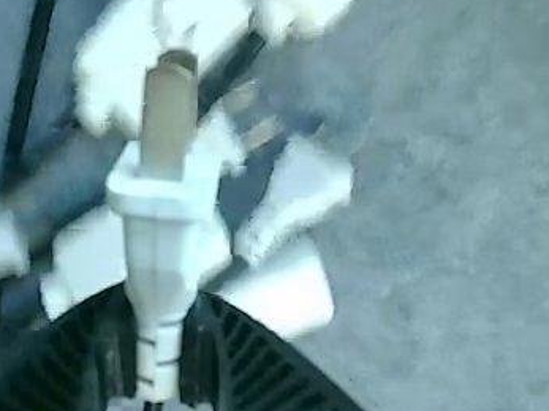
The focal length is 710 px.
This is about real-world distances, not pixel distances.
Checking: how far is the spot at column 201, row 144 from the spot at column 92, row 179? -> 3.7 cm
How far is the spot at column 518, row 187 from me, looking through this camera? -> 25.1 cm
For this image, determine the depth of the spot at column 329, row 269. -> 24.3 cm
Can you tell how far the spot at column 10, row 154 is from the camera? -> 21.4 cm
